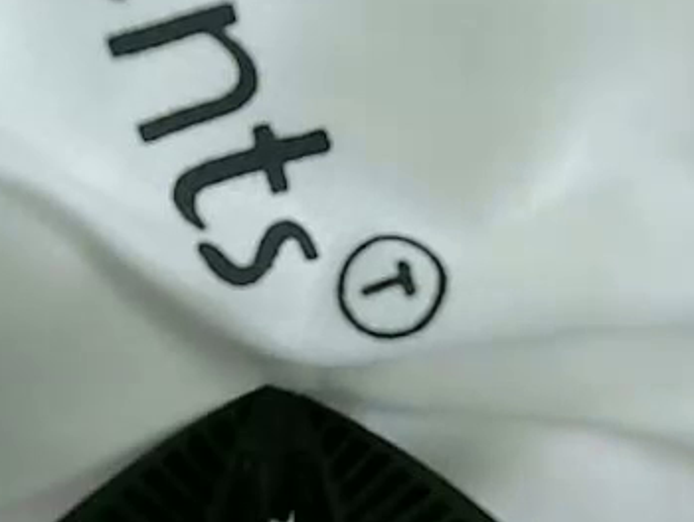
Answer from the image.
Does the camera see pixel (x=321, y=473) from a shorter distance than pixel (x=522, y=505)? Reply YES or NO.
YES
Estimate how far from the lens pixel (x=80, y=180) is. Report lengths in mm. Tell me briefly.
Looking through the camera, pixel (x=80, y=180) is about 106 millimetres away.
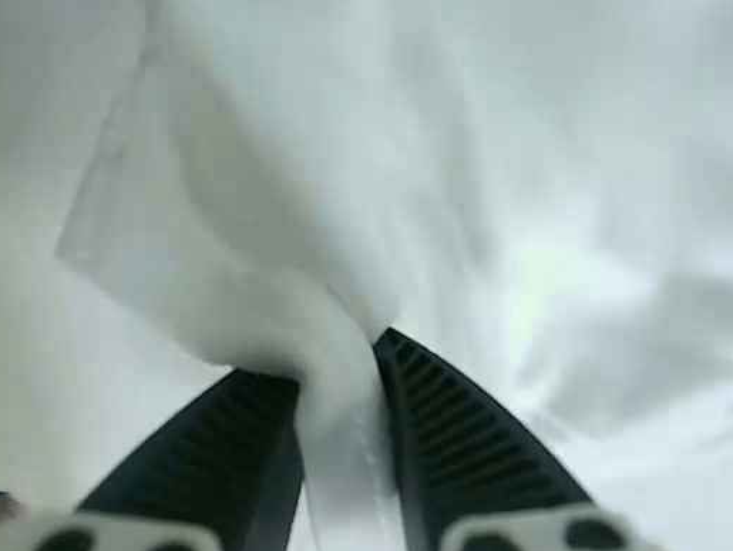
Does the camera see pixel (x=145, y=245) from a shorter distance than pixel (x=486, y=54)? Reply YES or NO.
NO
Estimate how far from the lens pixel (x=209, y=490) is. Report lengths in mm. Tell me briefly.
Looking through the camera, pixel (x=209, y=490) is about 89 millimetres away.
